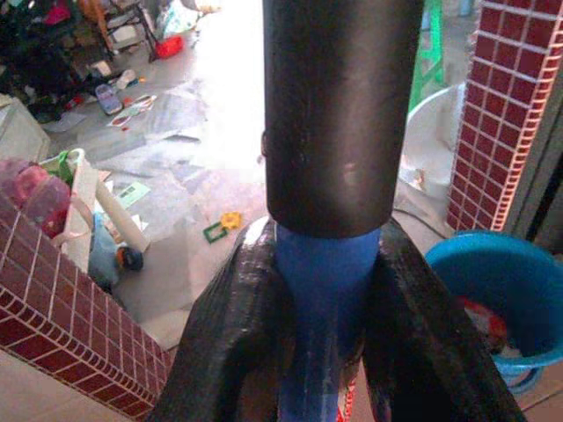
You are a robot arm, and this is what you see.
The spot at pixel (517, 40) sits 605 mm from the camera.
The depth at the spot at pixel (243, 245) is 73 mm.
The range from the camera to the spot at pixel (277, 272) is 66 mm.
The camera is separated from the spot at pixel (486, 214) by 855 mm.
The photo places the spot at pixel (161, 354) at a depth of 869 mm.
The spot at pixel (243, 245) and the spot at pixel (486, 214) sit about 926 mm from each other.
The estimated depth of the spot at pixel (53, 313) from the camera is 520 mm.
